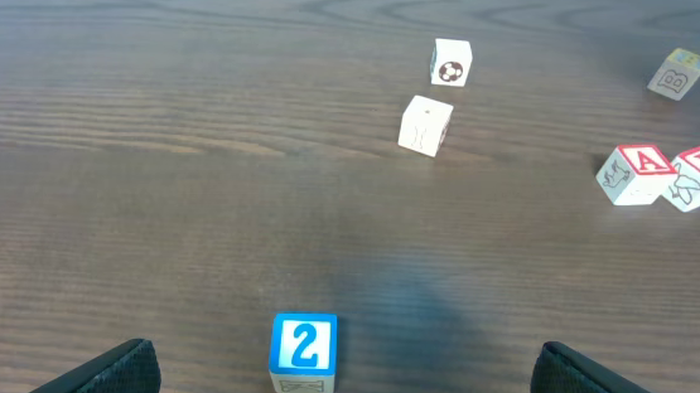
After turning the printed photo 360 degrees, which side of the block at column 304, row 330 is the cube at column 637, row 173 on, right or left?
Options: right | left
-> right
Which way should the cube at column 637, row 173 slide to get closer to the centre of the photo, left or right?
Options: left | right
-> left
